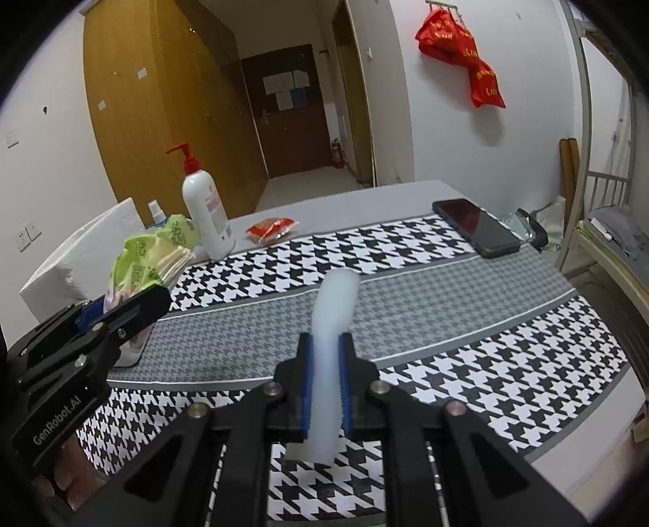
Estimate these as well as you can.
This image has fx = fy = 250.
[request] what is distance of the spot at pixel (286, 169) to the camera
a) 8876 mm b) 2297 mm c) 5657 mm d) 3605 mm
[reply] d
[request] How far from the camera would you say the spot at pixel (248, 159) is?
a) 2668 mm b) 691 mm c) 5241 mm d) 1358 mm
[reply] a
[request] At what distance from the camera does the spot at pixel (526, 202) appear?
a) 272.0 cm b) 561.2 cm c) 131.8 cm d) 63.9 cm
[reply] c
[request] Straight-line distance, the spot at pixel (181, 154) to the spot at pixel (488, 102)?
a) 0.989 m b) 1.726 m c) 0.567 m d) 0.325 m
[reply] b
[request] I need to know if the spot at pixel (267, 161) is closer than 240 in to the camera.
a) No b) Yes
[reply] b
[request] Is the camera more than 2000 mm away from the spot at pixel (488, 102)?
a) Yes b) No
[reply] b
